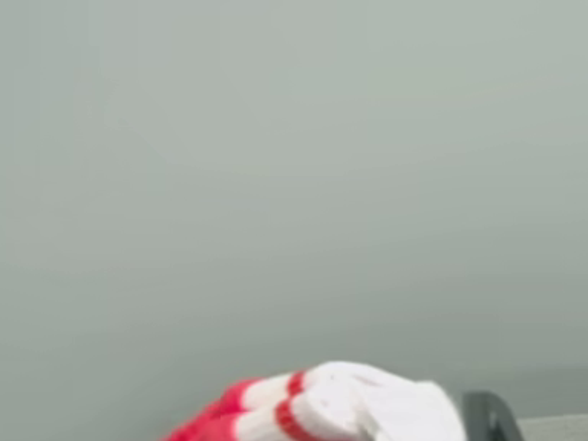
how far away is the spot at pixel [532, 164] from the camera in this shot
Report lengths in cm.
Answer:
The depth of the spot at pixel [532, 164] is 57.9 centimeters.
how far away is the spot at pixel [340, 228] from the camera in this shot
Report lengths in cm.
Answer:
The depth of the spot at pixel [340, 228] is 62.4 centimeters.
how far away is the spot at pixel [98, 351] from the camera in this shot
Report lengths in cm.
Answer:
The depth of the spot at pixel [98, 351] is 71.1 centimeters.
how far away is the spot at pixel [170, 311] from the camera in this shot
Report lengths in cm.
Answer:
The depth of the spot at pixel [170, 311] is 68.0 centimeters.
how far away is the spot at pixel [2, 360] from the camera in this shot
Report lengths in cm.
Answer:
The depth of the spot at pixel [2, 360] is 72.3 centimeters.
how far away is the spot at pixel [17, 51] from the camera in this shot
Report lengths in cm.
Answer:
The depth of the spot at pixel [17, 51] is 56.1 centimeters.
